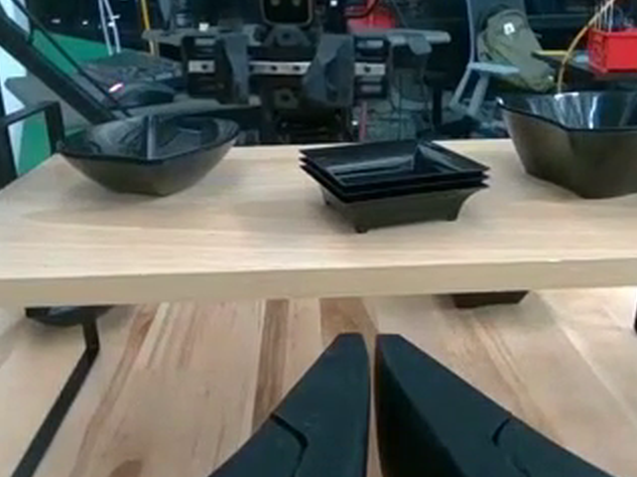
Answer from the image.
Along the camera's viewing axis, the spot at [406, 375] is 8.7 centimeters out.
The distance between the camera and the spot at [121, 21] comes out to 324.6 centimeters.
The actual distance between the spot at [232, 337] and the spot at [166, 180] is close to 21.0 centimeters.
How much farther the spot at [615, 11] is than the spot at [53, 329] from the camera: 282.7 centimeters.
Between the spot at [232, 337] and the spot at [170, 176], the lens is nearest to the spot at [170, 176].
